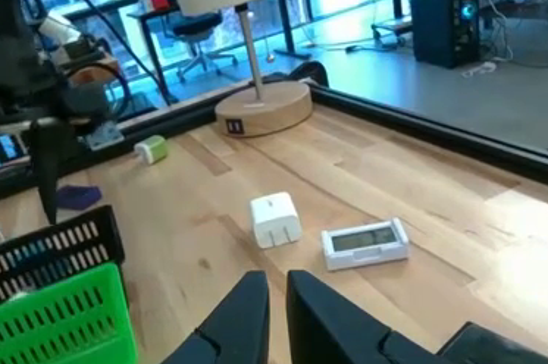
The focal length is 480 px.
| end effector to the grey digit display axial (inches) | 9.4 |
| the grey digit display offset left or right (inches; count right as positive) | +3.5 |
